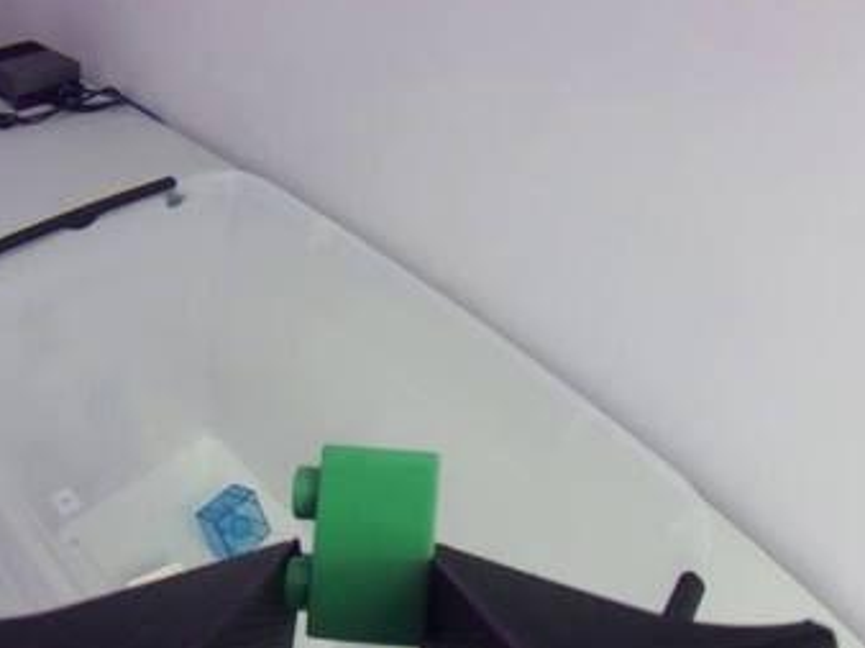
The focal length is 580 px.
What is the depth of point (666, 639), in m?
0.046
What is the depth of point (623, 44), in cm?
34.3
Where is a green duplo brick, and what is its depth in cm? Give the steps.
Pixel: (374, 513)
Endpoints: (352, 641), (369, 450)
Apparent size = sqrt((369 - 352)**2 + (641 - 450)**2) = 192 px
Real size ~ 3.2 cm
Distance = focal length * real size / apparent size = 580 * 3.2 / 192 = 9.7 cm
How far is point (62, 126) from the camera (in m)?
0.668
